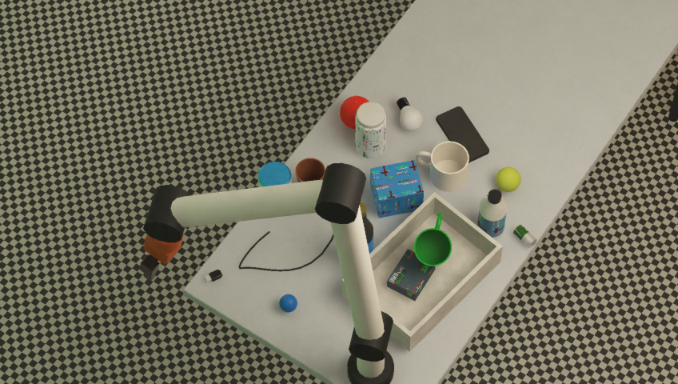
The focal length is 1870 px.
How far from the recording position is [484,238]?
161.80 inches

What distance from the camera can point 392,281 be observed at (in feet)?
13.426

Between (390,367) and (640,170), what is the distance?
5.046ft

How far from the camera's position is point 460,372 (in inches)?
195.32

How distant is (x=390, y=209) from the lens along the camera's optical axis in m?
4.186

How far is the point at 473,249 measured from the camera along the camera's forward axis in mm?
4167

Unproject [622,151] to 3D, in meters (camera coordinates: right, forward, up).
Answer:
(0.803, 5.296, 0.114)

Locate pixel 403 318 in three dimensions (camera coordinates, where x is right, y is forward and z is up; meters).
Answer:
(0.141, 4.084, -0.275)

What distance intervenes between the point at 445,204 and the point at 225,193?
0.798 meters

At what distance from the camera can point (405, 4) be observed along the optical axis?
5.556 meters

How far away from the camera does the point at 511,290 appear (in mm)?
5080

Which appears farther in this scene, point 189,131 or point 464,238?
point 189,131

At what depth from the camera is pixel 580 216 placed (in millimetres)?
5193

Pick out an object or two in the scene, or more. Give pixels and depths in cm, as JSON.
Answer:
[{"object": "battery", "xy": [524, 236], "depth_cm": 415.7}, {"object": "mug", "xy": [432, 245], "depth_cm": 410.8}]

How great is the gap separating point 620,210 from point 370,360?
1.541 meters

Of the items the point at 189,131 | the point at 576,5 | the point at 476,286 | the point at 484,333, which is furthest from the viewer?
the point at 189,131

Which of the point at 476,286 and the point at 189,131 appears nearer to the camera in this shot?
the point at 476,286

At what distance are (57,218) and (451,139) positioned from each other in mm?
1392
